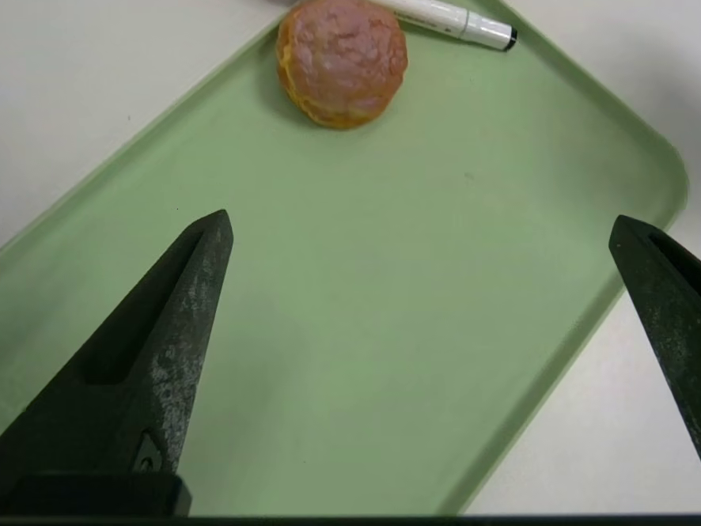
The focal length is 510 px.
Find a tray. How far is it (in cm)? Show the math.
Pixel: (421, 291)
Edges: (145, 129), (512, 440)
Size in the image = sqrt((512 - 145)^2 + (440 - 129)^2) = 481 px
Actual size: about 27.0 cm
Depth = focal length * actual size / size in the image = 510 * 27.0 / 481 = 28.6 cm
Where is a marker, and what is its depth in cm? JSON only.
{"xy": [428, 13], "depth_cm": 31.9}
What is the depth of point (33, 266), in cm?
27.1
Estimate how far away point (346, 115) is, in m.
0.291
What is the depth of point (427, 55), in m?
0.333
